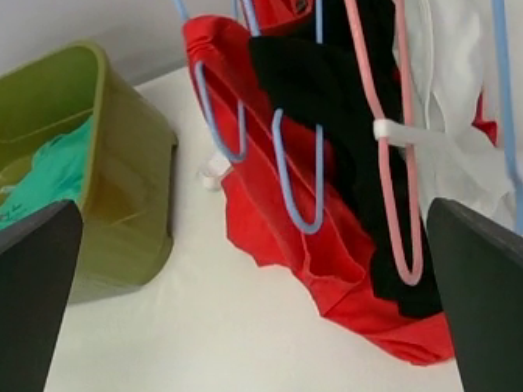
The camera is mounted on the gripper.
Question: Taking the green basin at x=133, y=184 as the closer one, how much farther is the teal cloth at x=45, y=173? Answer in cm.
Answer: 10.4 centimetres.

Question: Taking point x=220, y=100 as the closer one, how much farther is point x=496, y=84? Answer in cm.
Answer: 22.7 centimetres.

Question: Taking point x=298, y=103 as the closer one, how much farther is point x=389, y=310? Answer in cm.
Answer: 23.7 centimetres.

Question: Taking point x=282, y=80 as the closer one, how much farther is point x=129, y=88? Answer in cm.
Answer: 41.1 centimetres.

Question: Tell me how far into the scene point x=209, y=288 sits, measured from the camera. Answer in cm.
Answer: 67.9 centimetres.

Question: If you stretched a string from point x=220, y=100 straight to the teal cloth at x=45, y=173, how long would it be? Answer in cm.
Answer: 48.7 centimetres.

